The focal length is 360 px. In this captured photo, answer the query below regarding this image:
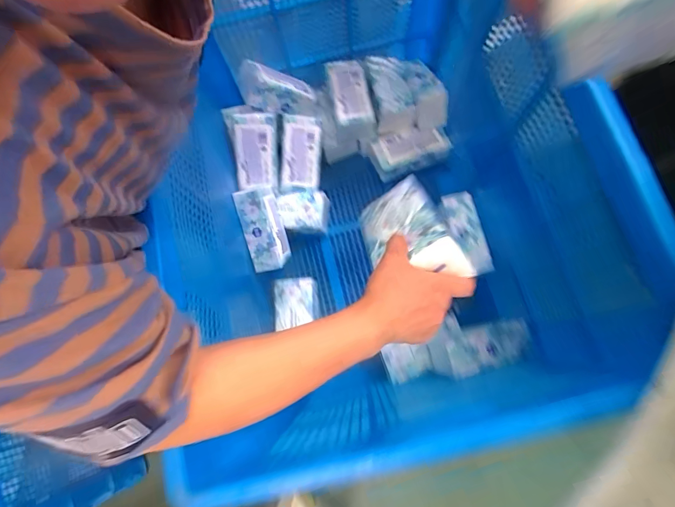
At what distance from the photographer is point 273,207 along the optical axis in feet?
2.604

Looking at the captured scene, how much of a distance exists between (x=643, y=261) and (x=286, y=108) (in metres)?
0.690

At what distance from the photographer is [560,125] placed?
458mm

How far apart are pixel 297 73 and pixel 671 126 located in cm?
67.9

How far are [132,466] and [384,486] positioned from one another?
74.2 centimetres

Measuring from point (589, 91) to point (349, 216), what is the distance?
557 millimetres

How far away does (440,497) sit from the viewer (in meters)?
1.019

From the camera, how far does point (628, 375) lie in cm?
45.5

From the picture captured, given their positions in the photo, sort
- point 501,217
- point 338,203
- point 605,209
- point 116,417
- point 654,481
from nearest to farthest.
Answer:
point 116,417, point 654,481, point 605,209, point 501,217, point 338,203

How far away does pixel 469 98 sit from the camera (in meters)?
0.677

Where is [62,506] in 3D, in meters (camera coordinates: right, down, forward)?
(-0.603, 0.556, 0.801)

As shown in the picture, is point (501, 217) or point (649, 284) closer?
point (649, 284)

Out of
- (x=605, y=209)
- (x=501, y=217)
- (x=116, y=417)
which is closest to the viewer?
(x=116, y=417)

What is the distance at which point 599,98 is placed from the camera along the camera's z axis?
391 mm

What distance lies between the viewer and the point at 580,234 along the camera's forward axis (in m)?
0.485

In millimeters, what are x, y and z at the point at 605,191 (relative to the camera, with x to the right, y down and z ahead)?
(305, -71, 414)

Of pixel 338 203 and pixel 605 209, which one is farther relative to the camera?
pixel 338 203

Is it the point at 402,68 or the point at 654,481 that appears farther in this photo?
the point at 402,68

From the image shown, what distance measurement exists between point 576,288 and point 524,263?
0.394ft

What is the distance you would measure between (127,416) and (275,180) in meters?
0.665

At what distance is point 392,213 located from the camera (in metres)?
0.451

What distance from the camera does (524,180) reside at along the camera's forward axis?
22.74 inches

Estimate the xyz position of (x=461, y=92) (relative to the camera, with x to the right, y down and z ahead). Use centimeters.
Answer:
(23.9, -30.9, 70.1)
